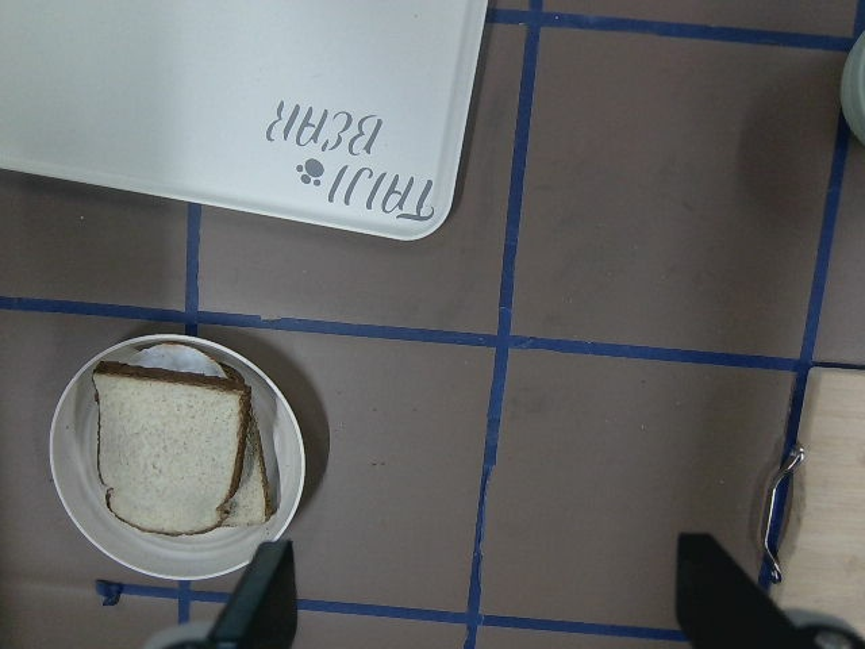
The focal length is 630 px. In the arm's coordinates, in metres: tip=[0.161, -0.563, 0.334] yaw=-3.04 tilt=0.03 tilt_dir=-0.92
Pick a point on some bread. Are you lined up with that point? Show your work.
Bread: pixel (172, 426)
Where the gripper would land: (457, 359)
Gap right in the image ≈ -0.211 m
Gap up in the image ≈ -0.040 m
Image right, in the arm's axes = (cos(yaw), sin(yaw)) = (cos(-3.04), sin(-3.04)) = (-0.995, -0.101)
Image up, in the arm's axes = (-sin(yaw), cos(yaw)) = (0.101, -0.995)
Move = gap right × image right + gap up × image up = -0.211 × (-0.995, -0.101) + (-0.040) × (0.101, -0.995) = (0.206, 0.061) m
New position = tip + move = (0.161, -0.563) + (0.206, 0.061) = (0.367, -0.502) m
Length of the move = √(0.206² + 0.061²) = 0.215 m
Lined up (within 0.02 m)? 0.215 ≥ 0.02, so no
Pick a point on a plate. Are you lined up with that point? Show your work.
Plate: pixel (214, 553)
Where the gripper would land: (457, 359)
Gap right in the image ≈ -0.202 m
Gap up in the image ≈ -0.157 m
Image right, in the arm's axes = (cos(yaw), sin(yaw)) = (cos(-3.04), sin(-3.04)) = (-0.995, -0.101)
Image up, in the arm's axes = (-sin(yaw), cos(yaw)) = (0.101, -0.995)
Move = gap right × image right + gap up × image up = -0.202 × (-0.995, -0.101) + (-0.157) × (0.101, -0.995) = (0.185, 0.177) m
New position = tip + move = (0.161, -0.563) + (0.185, 0.177) = (0.346, -0.386) m
Length of the move = √(0.185² + 0.177²) = 0.256 m
Lined up (within 0.02 m)? 0.256 ≥ 0.02, so no
